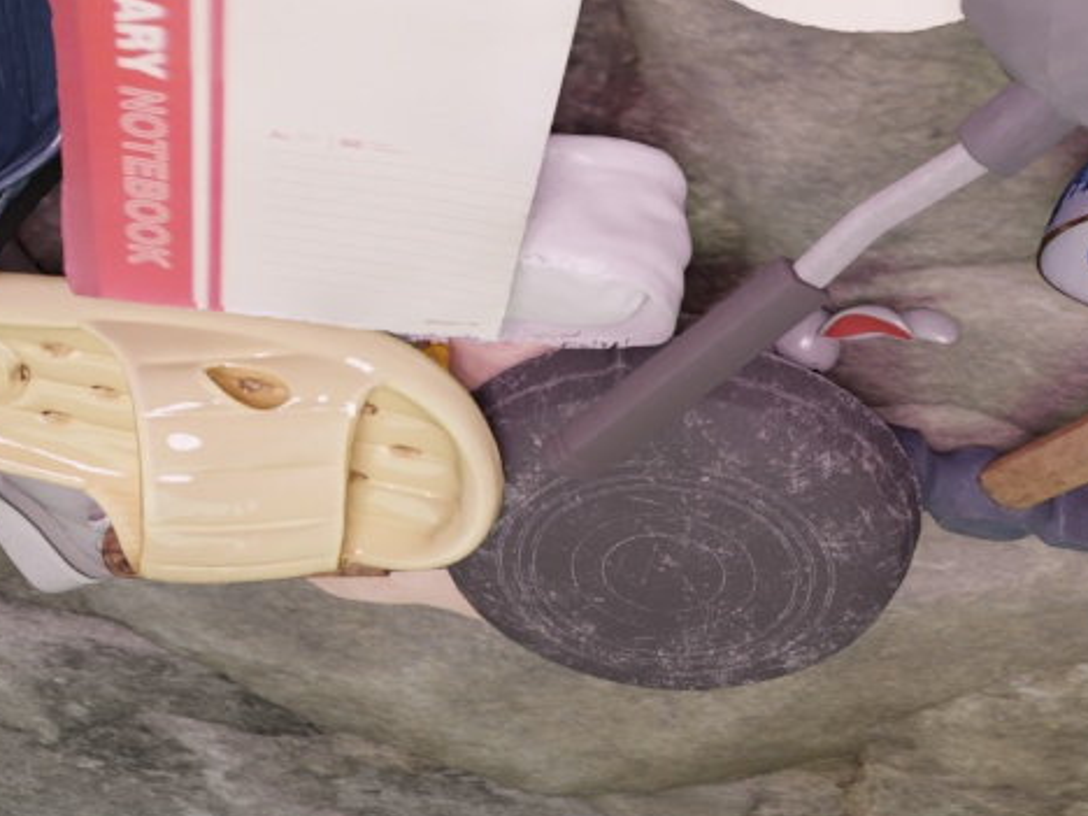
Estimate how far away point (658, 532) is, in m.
0.87
